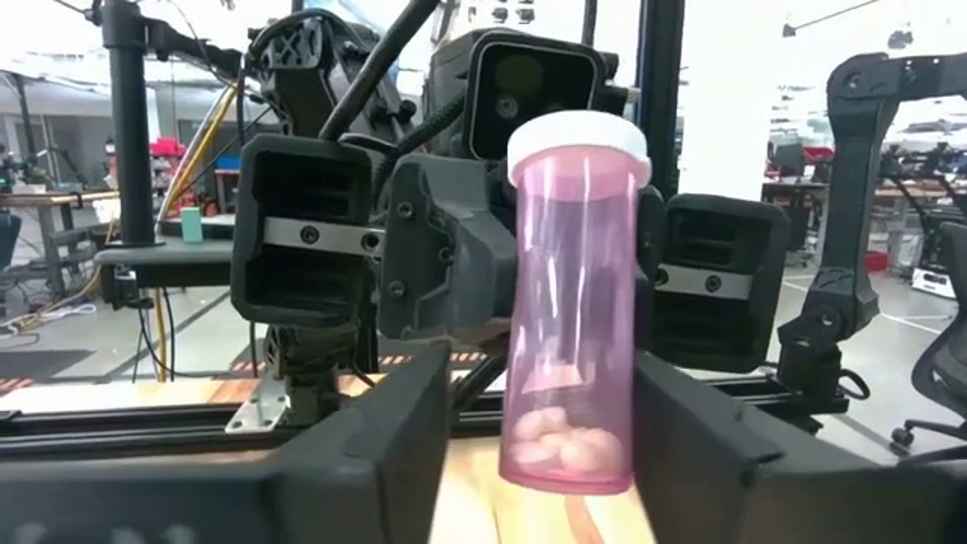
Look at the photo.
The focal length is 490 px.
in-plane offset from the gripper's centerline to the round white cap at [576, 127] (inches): right: 0.2, then up: 2.0
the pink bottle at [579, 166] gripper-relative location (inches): right: 0.3, then up: 1.7, then back: 0.2
